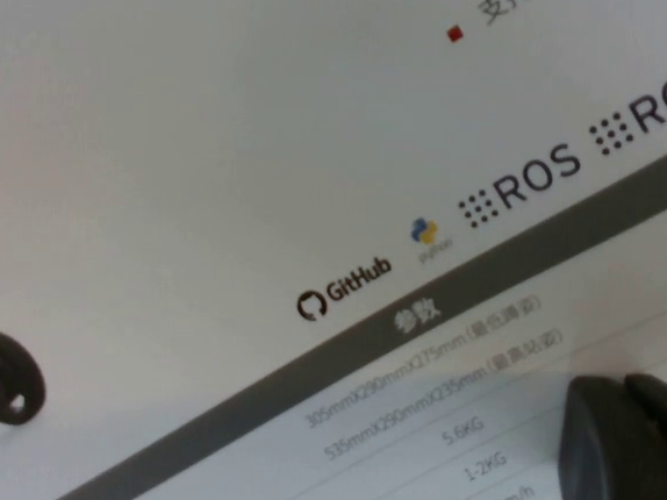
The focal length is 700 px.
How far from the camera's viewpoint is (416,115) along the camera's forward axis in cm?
11.4

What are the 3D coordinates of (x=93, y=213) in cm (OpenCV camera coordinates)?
(-4.1, -0.6, 12.0)

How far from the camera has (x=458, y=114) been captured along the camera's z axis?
0.113 metres

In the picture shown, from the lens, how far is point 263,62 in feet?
0.374

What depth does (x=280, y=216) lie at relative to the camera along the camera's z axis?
0.389 ft

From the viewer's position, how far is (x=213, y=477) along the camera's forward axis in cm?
12.7

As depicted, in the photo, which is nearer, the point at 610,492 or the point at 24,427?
the point at 610,492

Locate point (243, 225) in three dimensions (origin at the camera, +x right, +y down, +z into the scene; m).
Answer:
(-0.015, -0.004, 0.119)

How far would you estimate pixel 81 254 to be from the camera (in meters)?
0.122

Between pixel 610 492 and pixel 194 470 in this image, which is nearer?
pixel 610 492

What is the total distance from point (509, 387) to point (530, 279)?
1.9cm

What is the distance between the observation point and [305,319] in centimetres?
12.2

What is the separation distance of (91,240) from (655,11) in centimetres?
9.9

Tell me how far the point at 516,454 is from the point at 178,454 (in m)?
0.060

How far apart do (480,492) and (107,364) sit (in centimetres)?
7.0

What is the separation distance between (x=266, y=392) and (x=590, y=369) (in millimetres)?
56

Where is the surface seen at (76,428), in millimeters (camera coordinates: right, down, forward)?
(-46, 32, 127)

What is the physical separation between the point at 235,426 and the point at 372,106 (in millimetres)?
61

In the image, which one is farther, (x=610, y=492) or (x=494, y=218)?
(x=494, y=218)

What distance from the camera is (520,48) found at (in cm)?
11.2

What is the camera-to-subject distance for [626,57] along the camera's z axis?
0.366ft
